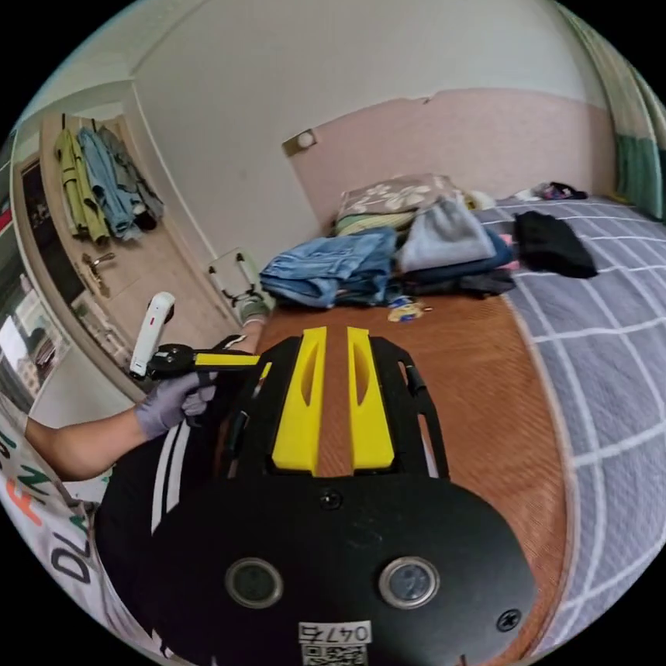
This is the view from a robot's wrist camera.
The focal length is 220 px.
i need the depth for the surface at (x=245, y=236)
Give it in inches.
About 62 in.
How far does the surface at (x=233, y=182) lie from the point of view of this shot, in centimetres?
About 127 cm.
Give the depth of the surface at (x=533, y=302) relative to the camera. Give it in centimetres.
About 34 cm.
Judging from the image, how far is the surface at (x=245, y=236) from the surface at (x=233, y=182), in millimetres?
About 434 mm.
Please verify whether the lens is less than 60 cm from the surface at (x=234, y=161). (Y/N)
N.
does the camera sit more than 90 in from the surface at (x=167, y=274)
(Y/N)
N.
